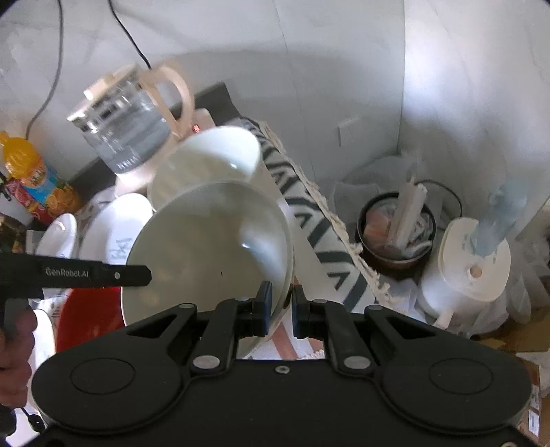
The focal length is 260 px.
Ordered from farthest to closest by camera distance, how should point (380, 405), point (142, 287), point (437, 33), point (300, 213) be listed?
point (437, 33) → point (300, 213) → point (142, 287) → point (380, 405)

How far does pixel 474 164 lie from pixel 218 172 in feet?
2.348

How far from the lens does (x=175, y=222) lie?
8.02 inches

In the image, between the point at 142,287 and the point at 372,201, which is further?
the point at 372,201

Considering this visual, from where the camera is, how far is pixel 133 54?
0.360 metres

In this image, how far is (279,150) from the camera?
0.401 metres

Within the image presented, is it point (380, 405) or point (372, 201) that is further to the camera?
point (372, 201)

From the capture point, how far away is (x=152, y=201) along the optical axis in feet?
0.936

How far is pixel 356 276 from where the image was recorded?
26.2 cm

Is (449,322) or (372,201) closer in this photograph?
(449,322)

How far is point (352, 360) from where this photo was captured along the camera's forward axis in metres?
0.056

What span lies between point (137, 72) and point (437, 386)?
0.455 meters

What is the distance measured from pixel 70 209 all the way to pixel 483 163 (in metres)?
1.089

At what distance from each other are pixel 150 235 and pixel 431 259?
62.9cm

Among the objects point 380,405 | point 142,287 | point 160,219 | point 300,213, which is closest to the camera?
point 380,405

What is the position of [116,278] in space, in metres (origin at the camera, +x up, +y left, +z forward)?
(-0.037, 0.118, 0.153)

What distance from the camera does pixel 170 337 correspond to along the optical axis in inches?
2.56

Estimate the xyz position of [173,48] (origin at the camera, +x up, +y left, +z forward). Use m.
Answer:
(0.360, 0.221, 0.391)

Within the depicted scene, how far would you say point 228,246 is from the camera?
213 mm

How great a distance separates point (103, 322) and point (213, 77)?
0.511 metres

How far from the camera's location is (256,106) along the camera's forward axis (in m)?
0.587

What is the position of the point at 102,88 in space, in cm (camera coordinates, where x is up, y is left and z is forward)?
(22.0, 28.5, 28.8)

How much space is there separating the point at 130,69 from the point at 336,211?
696 millimetres
